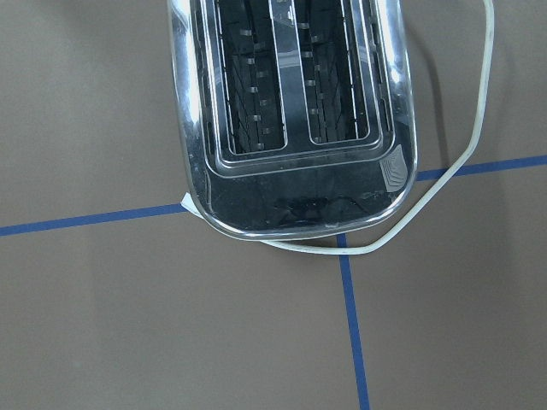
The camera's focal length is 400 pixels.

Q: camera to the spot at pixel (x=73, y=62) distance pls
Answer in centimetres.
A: approx. 47 cm
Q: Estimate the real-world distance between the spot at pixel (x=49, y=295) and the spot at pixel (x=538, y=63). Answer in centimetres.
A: approx. 60 cm
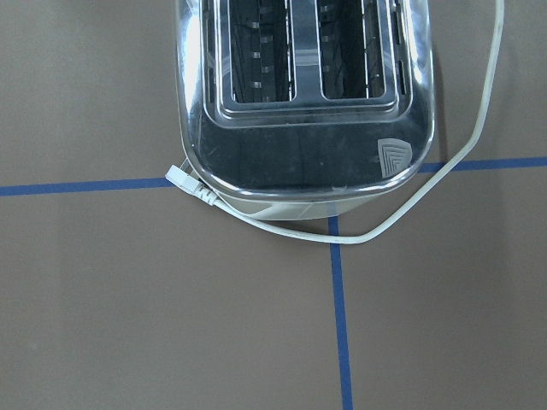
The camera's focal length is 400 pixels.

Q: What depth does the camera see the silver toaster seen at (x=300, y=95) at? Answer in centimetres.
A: approx. 23 cm
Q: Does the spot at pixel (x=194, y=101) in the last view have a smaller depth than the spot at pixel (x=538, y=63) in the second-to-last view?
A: yes
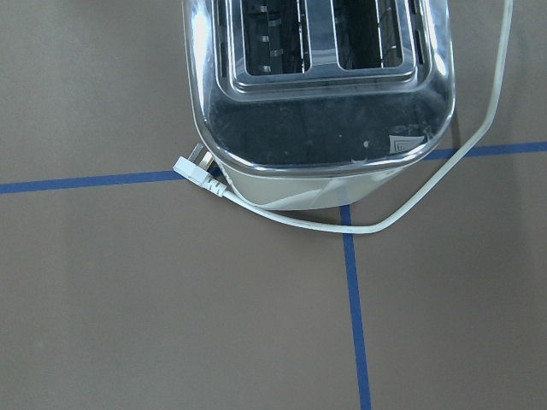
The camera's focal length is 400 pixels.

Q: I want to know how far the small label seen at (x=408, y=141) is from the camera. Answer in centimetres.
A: approx. 22 cm
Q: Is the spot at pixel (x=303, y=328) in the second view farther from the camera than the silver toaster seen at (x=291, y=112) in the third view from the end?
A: yes
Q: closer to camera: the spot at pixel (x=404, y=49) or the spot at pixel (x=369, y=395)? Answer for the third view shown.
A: the spot at pixel (x=404, y=49)
